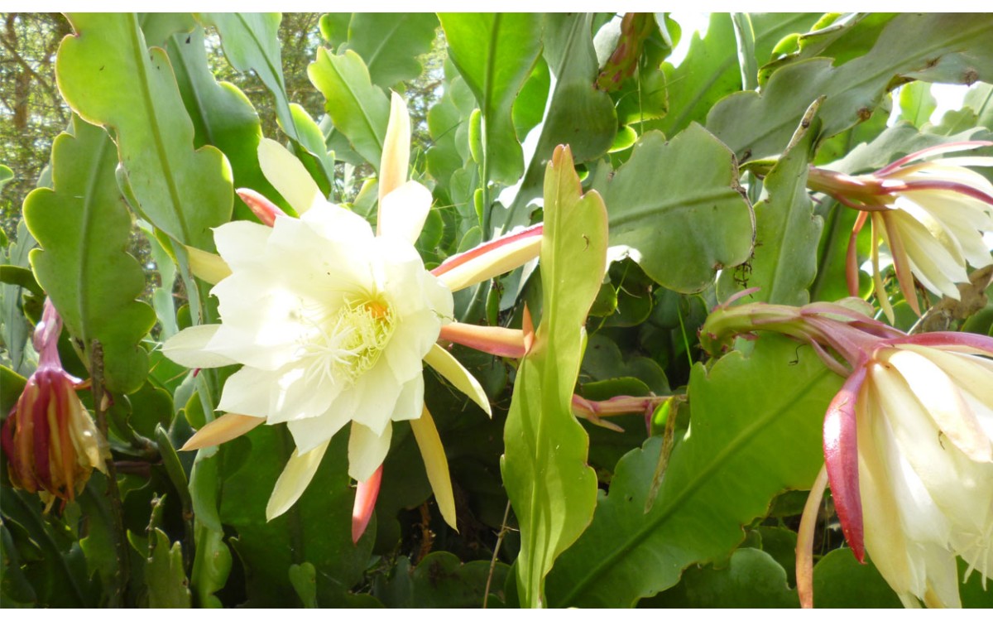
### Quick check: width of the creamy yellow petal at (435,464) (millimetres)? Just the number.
11

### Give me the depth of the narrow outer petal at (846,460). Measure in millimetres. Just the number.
382

